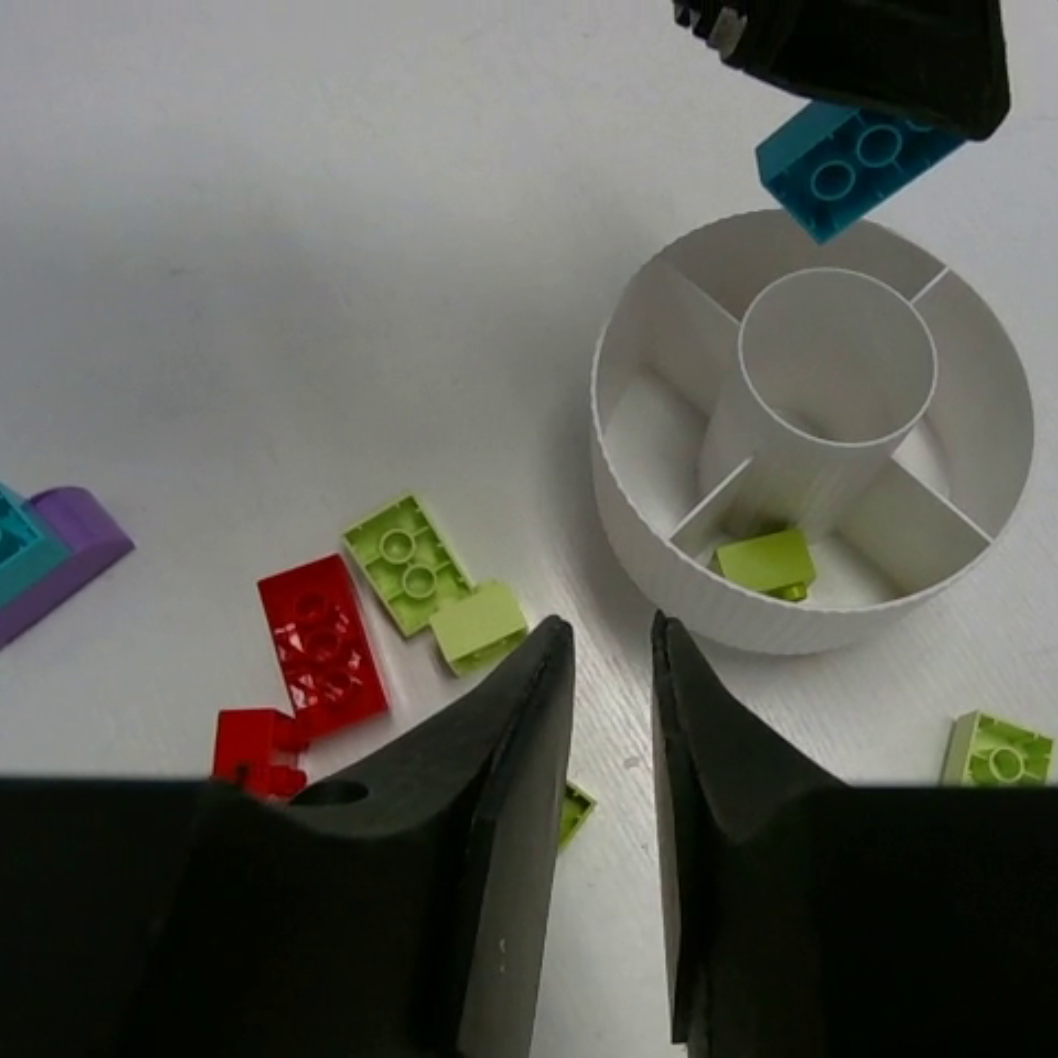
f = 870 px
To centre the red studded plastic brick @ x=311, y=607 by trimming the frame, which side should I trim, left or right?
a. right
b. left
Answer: a
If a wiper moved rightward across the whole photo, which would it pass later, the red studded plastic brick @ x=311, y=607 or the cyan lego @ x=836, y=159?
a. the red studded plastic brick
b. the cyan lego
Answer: b
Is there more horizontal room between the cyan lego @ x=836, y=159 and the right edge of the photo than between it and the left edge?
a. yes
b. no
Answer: b
